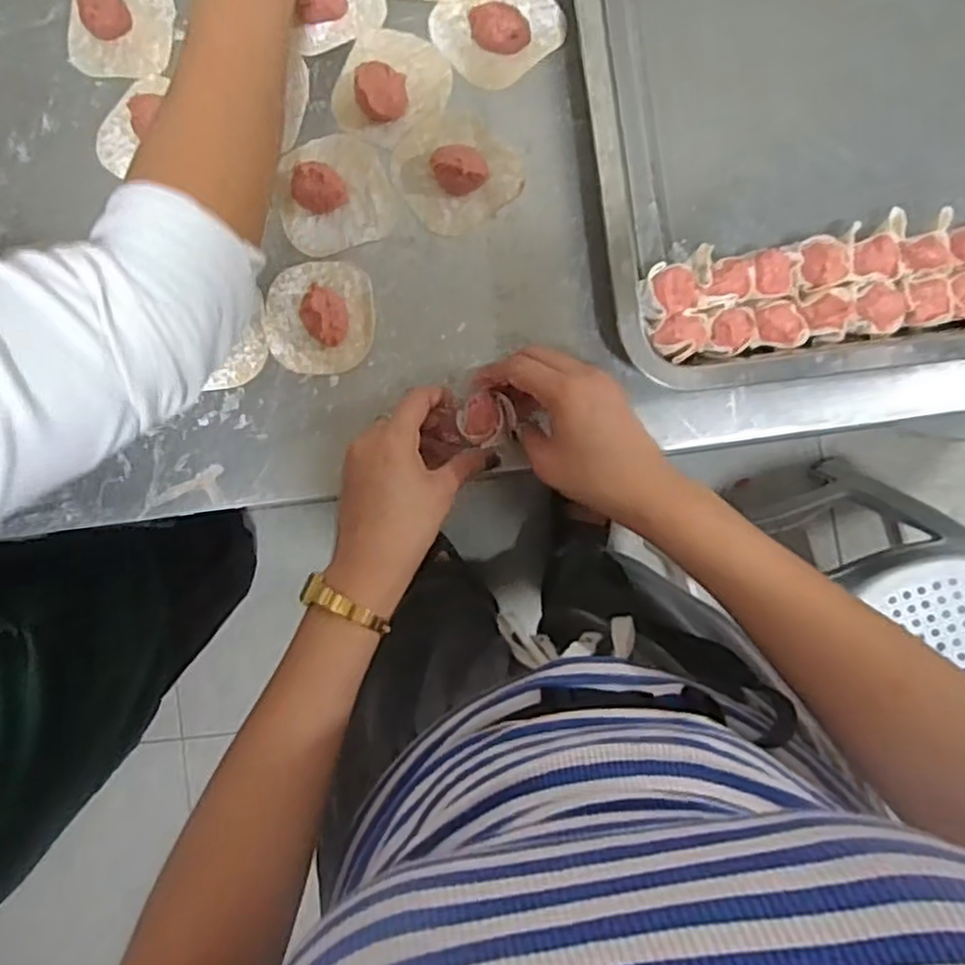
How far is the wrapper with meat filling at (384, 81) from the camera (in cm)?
48.4
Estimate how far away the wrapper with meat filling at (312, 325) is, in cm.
48.0
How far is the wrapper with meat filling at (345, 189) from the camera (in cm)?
48.1
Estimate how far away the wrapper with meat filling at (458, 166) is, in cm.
47.5
